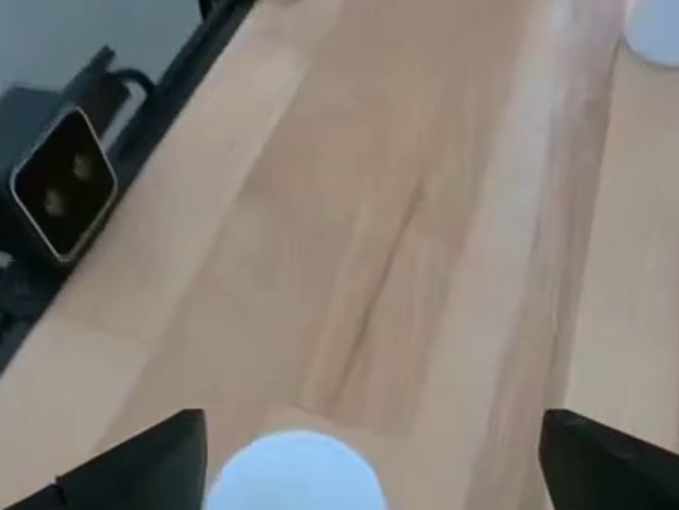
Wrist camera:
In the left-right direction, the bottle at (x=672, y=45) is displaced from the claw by 156 millimeters to the right.
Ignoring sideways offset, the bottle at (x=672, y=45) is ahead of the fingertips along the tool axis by 208 millimeters.
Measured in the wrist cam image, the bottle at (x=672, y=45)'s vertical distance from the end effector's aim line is 83 millimeters up.
